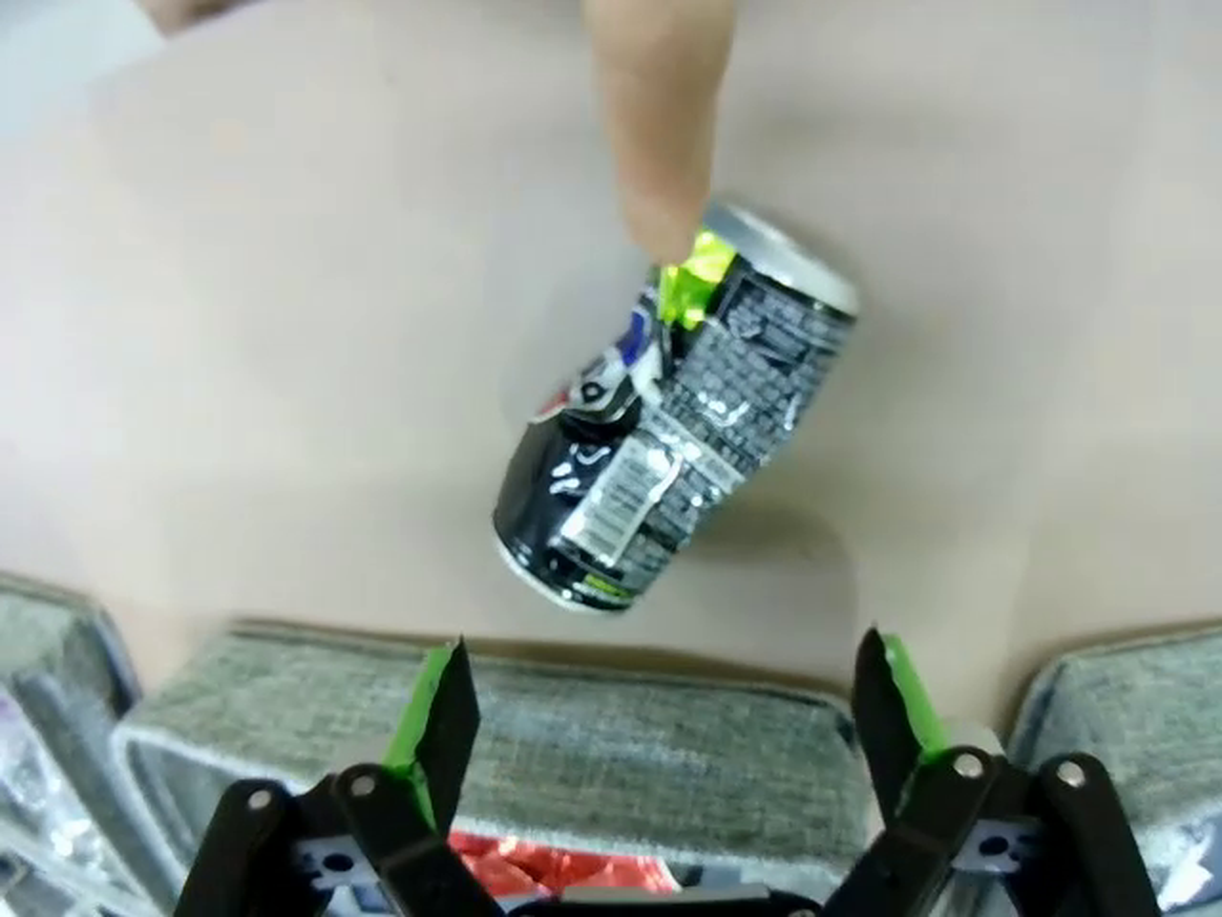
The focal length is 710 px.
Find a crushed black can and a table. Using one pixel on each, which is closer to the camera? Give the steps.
Crushed black can: at (667, 411), depth: about 17.4 cm
Table: at (287, 342), depth: about 23.4 cm
Depths: 17.4 < 23.4
Closer to the camera: crushed black can
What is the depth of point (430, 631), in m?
0.260
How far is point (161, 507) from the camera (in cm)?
27.4
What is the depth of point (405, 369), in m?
0.228
